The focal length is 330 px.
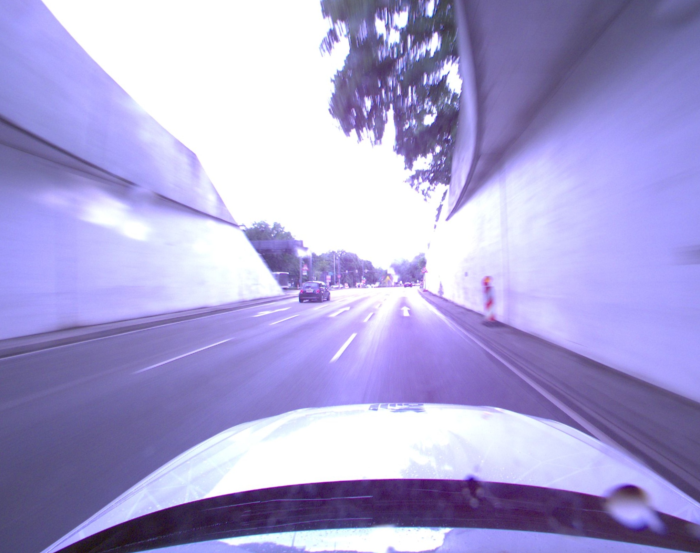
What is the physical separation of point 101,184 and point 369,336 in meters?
10.5

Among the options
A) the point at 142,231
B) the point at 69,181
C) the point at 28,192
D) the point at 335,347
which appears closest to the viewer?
the point at 335,347

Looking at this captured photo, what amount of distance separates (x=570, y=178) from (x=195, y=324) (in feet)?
36.5

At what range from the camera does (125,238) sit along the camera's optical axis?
13.3 meters

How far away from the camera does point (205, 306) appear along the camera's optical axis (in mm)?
17269

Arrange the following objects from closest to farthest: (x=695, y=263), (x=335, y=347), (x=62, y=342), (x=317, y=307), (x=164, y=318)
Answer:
(x=695, y=263) < (x=335, y=347) < (x=62, y=342) < (x=164, y=318) < (x=317, y=307)

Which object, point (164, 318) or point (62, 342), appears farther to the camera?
point (164, 318)

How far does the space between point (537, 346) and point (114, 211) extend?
45.8 feet

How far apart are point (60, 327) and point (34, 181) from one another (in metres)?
3.92

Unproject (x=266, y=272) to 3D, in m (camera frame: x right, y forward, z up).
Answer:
(-6.29, 27.03, 0.24)

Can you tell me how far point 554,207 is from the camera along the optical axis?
20.8 ft

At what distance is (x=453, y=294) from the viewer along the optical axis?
18586mm

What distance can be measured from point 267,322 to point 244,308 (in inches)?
246

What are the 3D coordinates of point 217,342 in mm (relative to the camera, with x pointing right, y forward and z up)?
(-3057, 8345, -1538)

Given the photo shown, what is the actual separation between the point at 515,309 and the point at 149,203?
560 inches

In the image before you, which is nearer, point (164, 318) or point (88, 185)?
point (88, 185)

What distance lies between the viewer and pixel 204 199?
59.4 ft

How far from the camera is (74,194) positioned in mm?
11321

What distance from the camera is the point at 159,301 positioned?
14974 millimetres

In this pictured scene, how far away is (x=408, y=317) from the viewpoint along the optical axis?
12.8 m

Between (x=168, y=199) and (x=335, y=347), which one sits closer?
(x=335, y=347)

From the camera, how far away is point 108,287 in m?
12.5

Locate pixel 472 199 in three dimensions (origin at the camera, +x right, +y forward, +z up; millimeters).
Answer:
(5259, 13612, 3230)
